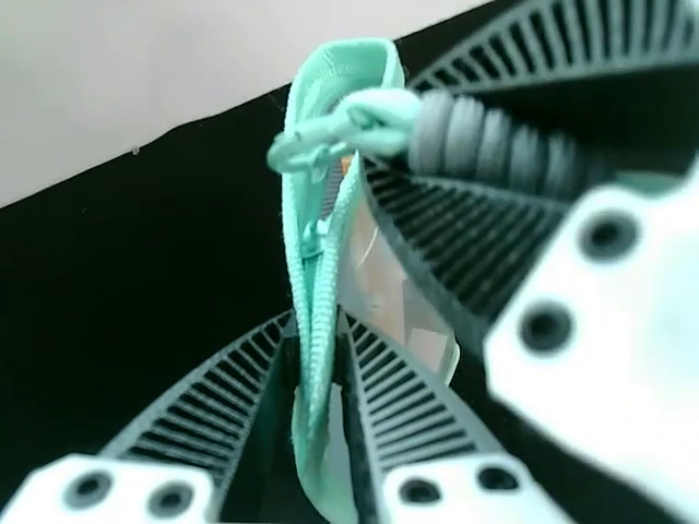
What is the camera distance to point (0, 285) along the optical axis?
0.462m

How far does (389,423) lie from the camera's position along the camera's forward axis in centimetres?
9.4

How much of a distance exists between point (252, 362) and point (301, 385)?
0.86 inches

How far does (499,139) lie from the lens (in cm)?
13.5

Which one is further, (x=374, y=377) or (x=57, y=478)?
(x=374, y=377)

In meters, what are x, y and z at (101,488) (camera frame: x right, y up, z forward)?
(-0.036, -0.032, 0.072)

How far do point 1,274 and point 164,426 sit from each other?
47.3 cm

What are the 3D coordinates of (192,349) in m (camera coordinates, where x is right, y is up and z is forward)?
(-0.121, -0.063, 0.381)

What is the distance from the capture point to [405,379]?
0.105 meters

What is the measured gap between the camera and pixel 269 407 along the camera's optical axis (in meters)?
0.111

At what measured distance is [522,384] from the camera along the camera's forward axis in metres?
0.092

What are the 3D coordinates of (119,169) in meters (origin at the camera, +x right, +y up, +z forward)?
(-0.219, 0.094, 0.473)

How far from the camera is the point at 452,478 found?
0.077 meters

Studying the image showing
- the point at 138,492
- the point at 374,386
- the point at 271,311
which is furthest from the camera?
the point at 271,311

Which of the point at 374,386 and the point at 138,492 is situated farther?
the point at 374,386

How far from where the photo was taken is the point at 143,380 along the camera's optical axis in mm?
385

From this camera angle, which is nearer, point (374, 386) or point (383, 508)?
point (383, 508)

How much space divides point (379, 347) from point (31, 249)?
471mm

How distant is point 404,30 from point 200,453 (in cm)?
44.6

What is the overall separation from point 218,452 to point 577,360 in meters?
0.065

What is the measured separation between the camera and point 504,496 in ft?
0.245

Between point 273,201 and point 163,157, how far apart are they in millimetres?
134

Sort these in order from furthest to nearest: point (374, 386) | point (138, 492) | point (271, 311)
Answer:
1. point (271, 311)
2. point (374, 386)
3. point (138, 492)
